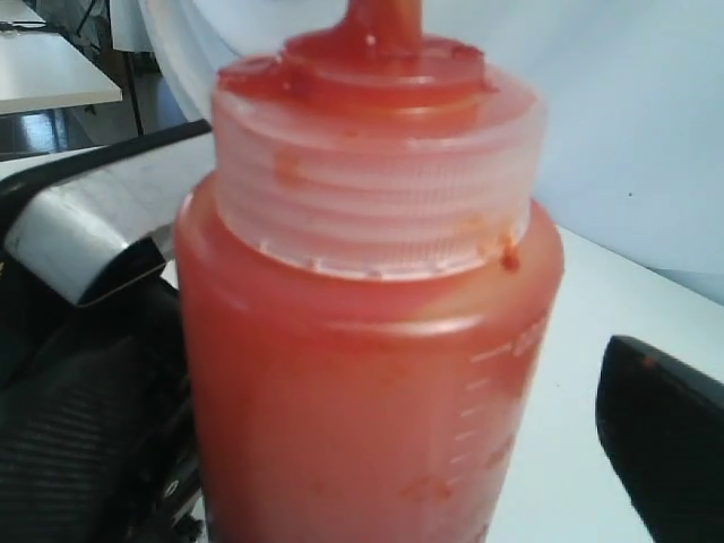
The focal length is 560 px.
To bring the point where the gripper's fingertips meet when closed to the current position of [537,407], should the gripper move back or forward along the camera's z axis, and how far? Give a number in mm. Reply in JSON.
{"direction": "forward", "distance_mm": 276}

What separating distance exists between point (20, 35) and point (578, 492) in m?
1.561

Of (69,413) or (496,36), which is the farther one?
(496,36)

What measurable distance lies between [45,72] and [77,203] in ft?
3.847

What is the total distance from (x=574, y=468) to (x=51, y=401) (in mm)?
342

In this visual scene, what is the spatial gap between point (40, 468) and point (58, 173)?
0.066m

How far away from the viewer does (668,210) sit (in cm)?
52.7

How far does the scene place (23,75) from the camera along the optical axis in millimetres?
1084

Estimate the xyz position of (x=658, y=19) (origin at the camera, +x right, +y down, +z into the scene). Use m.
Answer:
(0.258, -0.197, 0.486)

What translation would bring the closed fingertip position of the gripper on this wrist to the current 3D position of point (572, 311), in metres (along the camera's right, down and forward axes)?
(0.187, 0.023, 0.379)

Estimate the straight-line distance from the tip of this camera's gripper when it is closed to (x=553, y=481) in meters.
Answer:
0.276

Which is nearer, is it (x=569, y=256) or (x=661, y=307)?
(x=661, y=307)

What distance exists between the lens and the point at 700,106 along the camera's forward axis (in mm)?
477

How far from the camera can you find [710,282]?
0.518 m

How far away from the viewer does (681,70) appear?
0.483 meters

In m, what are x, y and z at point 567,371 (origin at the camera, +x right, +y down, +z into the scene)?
(0.159, 0.095, 0.432)

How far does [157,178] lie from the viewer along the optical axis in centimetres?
13.7

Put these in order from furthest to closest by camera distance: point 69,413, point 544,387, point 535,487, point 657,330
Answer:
point 657,330
point 544,387
point 535,487
point 69,413

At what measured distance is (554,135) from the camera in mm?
603

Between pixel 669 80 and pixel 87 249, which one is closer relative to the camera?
pixel 87 249

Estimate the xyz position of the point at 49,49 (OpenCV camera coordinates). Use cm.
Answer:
(-70.5, -44.9, 127.4)

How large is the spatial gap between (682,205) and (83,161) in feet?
1.727

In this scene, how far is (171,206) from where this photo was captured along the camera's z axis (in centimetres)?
13.4

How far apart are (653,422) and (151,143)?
12.9 cm

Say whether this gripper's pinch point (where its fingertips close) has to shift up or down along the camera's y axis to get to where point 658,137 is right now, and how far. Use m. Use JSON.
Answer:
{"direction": "up", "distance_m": 0.134}

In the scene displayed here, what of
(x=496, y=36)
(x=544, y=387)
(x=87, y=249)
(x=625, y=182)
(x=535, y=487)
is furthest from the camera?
(x=496, y=36)

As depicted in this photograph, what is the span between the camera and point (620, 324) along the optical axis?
486mm
